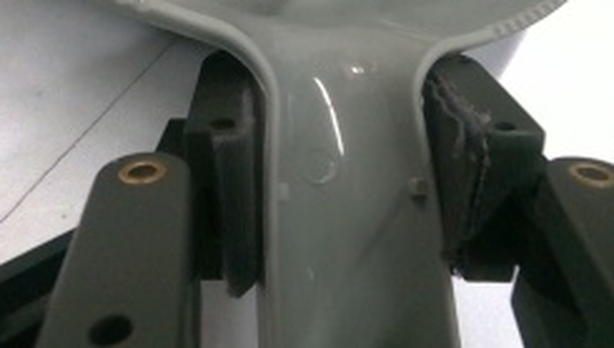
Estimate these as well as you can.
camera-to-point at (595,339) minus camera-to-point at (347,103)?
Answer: -1.3 in.
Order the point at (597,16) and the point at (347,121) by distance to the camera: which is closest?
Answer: The point at (347,121).
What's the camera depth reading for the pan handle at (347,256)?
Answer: 3.4 in.
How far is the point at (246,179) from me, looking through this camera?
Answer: 3.1 in.
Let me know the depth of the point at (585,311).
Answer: 2.6 in.
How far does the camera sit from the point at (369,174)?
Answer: 3.6 in.
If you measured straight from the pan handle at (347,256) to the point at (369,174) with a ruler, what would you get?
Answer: 0.6 in.
